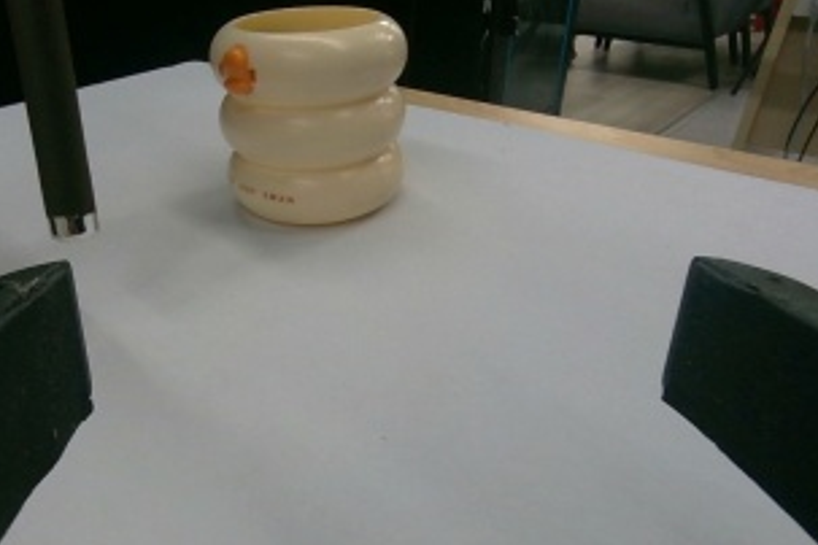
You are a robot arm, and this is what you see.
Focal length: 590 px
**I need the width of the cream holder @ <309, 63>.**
about 0.098 m

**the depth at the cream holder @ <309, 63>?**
about 0.274 m

